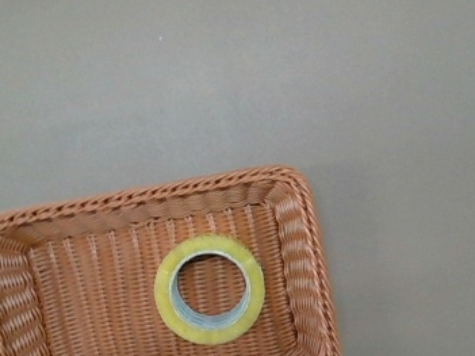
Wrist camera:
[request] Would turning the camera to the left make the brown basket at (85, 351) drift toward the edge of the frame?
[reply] no
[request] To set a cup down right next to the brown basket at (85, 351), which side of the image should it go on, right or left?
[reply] left
